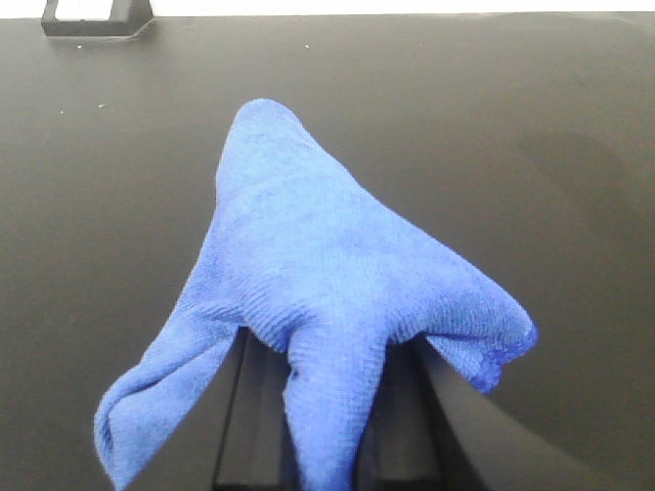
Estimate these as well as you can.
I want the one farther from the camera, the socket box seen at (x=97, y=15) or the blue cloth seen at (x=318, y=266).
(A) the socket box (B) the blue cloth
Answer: (A)
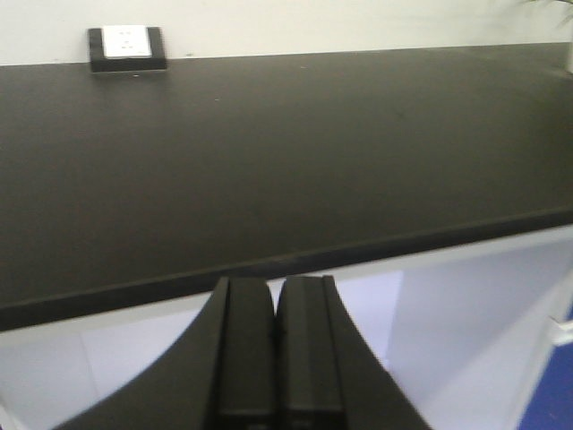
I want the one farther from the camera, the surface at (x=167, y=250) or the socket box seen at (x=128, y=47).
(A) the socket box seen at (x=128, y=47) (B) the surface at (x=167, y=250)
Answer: (A)
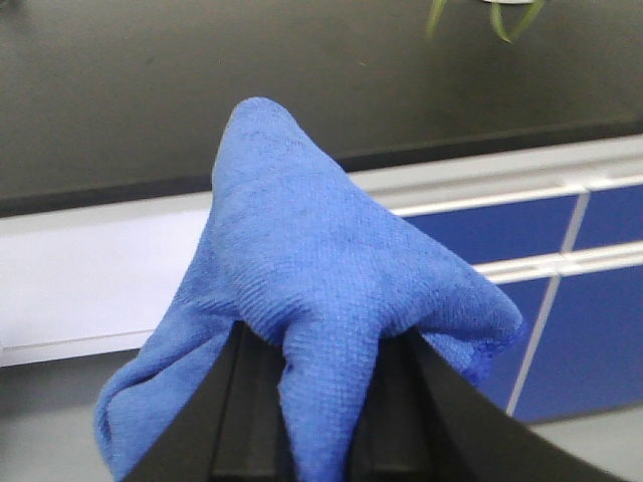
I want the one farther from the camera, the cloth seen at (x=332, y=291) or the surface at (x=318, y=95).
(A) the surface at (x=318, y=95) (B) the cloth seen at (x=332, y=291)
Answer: (A)
